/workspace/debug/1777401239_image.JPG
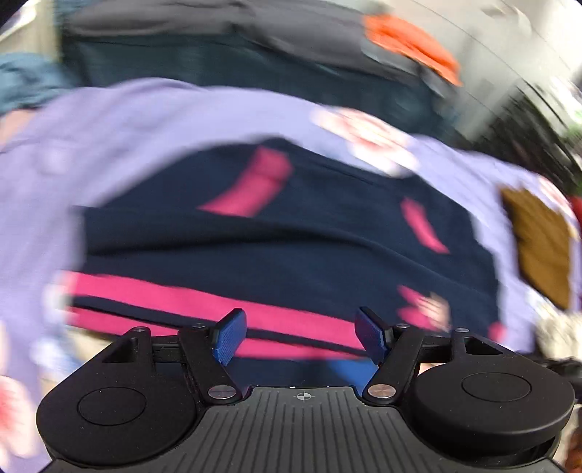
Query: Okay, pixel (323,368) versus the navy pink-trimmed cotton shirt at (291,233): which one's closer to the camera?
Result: Pixel (323,368).
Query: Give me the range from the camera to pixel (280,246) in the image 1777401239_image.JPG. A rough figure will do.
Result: Around 22 centimeters.
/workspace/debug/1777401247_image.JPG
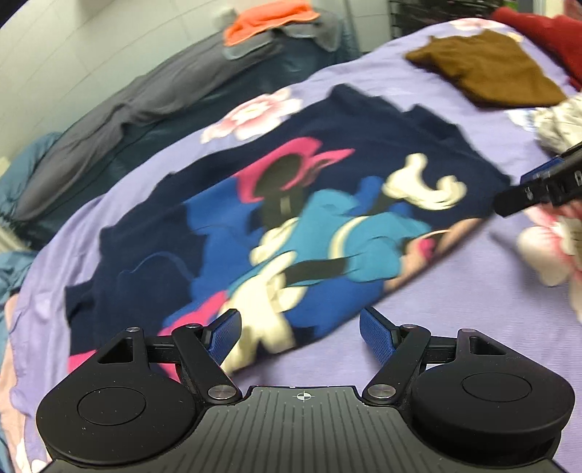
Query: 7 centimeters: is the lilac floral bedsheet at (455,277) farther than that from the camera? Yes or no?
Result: Yes.
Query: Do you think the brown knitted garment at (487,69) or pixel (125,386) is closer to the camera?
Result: Pixel (125,386), by the look of it.
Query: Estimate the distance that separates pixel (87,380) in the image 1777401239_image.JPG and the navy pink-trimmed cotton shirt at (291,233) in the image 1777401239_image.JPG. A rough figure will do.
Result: I'd say 19 centimeters.
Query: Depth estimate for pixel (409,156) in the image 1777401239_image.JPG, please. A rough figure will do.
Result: Approximately 37 centimeters.
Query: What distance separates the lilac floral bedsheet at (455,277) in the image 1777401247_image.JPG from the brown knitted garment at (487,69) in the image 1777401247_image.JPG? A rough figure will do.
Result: Straight line: 35 centimeters.
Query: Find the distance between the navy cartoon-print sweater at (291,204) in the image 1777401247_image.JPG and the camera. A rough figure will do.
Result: Roughly 23 centimeters.
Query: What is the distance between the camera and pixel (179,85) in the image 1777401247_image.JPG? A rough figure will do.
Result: The depth is 58 centimeters.
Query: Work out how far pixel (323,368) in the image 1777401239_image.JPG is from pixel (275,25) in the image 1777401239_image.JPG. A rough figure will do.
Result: Close to 74 centimeters.
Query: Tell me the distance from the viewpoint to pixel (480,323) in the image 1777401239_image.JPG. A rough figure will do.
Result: The camera is 25 centimeters from pixel (480,323) in the image 1777401239_image.JPG.
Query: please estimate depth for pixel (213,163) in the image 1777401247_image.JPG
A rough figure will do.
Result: It's 29 centimeters away.
